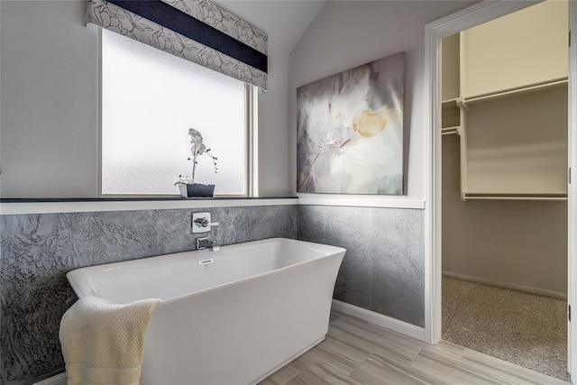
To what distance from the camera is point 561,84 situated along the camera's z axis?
2.23m

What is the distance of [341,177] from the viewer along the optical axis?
227 centimetres

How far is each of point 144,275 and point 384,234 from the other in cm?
168

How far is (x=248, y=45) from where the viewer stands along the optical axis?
2.33 meters

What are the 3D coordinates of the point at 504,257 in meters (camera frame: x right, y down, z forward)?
(2.23, 0.67, 2.68)

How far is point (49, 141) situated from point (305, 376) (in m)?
1.91

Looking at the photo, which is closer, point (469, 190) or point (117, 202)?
point (117, 202)

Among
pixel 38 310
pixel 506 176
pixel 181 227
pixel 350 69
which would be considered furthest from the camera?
pixel 506 176

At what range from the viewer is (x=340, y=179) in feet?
7.48

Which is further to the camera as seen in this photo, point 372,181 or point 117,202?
point 372,181

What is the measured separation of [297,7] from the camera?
2428 millimetres

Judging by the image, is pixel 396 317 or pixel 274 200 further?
pixel 274 200

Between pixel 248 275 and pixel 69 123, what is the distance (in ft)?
5.00

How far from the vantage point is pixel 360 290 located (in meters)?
2.15

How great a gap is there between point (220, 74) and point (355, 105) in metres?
1.22

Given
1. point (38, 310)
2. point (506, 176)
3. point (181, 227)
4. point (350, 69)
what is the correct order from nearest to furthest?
1. point (38, 310)
2. point (181, 227)
3. point (350, 69)
4. point (506, 176)

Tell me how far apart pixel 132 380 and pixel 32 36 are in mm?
1731

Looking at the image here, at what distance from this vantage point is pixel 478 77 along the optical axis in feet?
9.12

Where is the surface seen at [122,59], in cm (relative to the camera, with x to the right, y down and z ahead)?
(-112, -90, 175)

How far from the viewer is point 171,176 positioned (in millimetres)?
2004

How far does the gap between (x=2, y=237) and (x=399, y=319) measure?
7.87 ft

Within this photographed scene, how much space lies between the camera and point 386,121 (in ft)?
6.49

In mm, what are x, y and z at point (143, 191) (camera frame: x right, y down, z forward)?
(-1040, -6, 1860)
